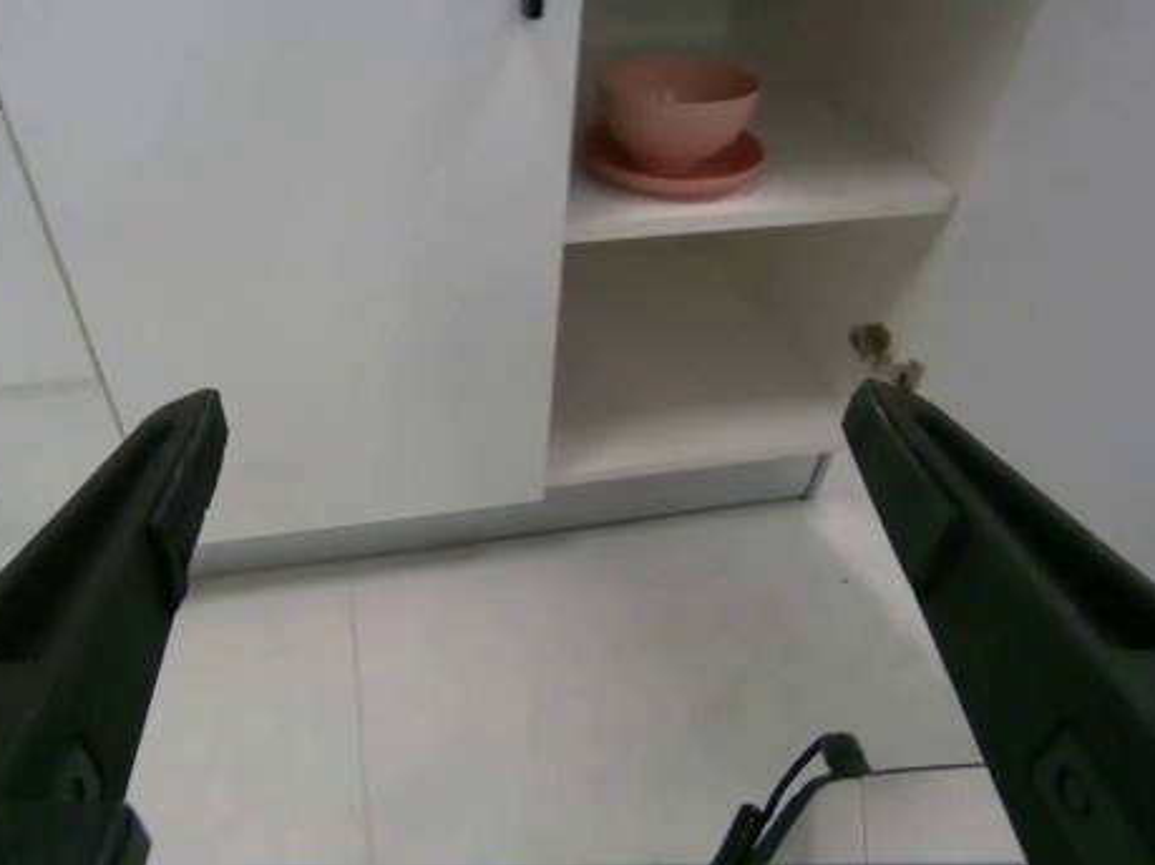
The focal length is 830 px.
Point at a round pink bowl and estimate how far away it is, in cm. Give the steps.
Pixel: (668, 134)
Opposite edges: (605, 115), (751, 115)
Size in pixels = 751 − 605 = 146 px
Actual size ≈ 12.7 cm
Depth = focal length × actual size ÷ size in pixels = 830 × 12.7 ÷ 146 = 72.2 cm
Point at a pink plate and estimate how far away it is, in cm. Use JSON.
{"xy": [728, 172], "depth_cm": 73.7}
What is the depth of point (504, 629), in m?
0.876
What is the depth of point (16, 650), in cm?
8.0
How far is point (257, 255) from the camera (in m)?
0.638
